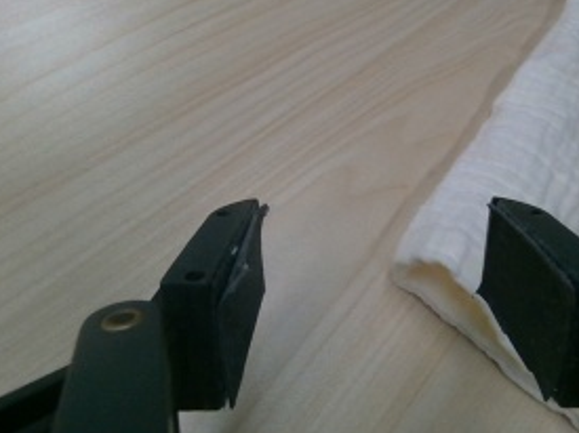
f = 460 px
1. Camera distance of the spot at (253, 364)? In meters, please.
around 0.139 m
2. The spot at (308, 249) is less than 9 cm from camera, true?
nope
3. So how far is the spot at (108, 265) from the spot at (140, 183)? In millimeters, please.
around 32 mm
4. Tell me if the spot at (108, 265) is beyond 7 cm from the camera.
yep
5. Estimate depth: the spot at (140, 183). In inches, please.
around 6.5 in
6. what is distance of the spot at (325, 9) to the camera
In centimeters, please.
around 22.9 cm
